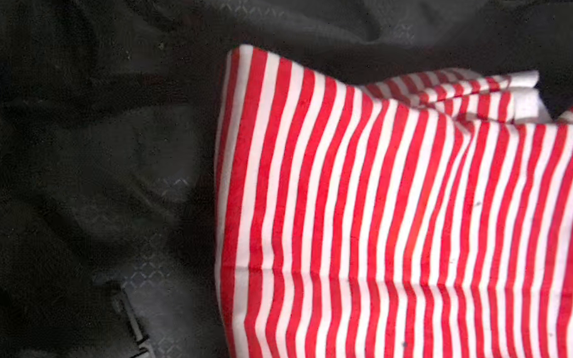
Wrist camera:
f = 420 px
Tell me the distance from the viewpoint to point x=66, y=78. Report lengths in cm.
Roughly 13.5 centimeters.
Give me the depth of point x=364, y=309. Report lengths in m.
0.164 meters, roughly.
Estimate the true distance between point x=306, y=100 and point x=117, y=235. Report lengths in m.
Around 0.080 meters.
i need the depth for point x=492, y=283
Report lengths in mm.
About 194 millimeters from the camera.
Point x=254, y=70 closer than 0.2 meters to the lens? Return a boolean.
True
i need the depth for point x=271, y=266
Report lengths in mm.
Somewhere near 150 millimeters.
